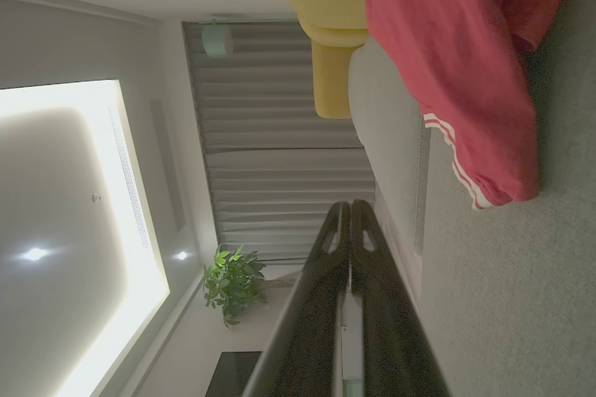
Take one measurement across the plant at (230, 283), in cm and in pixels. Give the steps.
True span ~ 72.3 cm
Opposite edges: (206, 303), (258, 262)
Span in pixels = sqrt((258 - 206)**2 + (303 - 262)**2) = 66 px
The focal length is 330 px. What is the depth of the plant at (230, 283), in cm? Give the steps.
Depth = focal length * true span / span in pixels = 330 * 72.3 / 66 = 361.5 cm
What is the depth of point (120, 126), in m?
2.76
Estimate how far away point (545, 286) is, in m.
0.19
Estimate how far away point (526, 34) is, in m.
0.16
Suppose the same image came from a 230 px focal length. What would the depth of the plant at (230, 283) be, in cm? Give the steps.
Depth = focal length * true span / span in pixels = 230 * 72.3 / 66 = 252.0 cm
